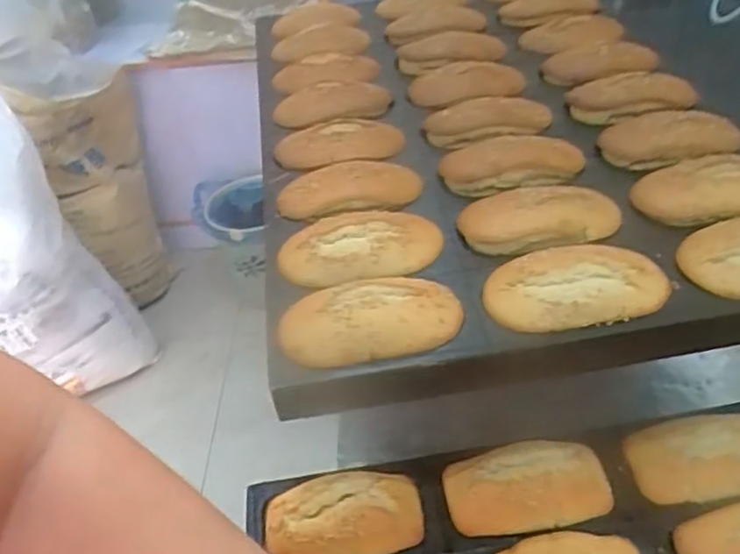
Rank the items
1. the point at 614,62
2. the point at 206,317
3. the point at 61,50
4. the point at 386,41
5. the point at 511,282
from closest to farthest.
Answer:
the point at 511,282, the point at 614,62, the point at 386,41, the point at 61,50, the point at 206,317

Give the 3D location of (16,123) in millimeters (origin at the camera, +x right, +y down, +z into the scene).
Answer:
(-811, -353, 1582)

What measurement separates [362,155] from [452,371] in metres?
0.244

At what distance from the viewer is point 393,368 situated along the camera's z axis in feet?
1.357

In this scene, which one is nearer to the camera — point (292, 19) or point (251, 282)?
point (292, 19)

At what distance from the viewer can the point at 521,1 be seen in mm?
753

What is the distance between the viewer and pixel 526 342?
41.2cm

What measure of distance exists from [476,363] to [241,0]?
1809 mm

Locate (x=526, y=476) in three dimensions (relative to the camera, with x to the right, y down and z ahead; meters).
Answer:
(0.106, 0.135, 0.466)

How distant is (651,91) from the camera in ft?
1.868

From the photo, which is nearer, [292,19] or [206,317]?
[292,19]

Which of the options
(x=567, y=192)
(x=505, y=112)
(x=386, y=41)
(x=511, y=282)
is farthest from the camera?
(x=386, y=41)

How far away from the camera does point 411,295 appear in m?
0.426

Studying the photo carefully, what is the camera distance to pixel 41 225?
1646 millimetres

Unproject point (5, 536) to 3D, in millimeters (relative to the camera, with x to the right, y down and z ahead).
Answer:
(-130, 93, 247)

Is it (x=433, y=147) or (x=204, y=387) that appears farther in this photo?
(x=204, y=387)

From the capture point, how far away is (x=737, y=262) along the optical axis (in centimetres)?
42.1

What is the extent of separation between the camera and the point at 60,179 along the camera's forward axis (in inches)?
71.03

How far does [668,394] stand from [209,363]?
176.0 centimetres

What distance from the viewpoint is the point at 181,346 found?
219.2cm

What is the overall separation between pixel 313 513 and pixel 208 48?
5.399 feet

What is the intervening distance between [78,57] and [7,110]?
413mm

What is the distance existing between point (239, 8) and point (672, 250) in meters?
1.754
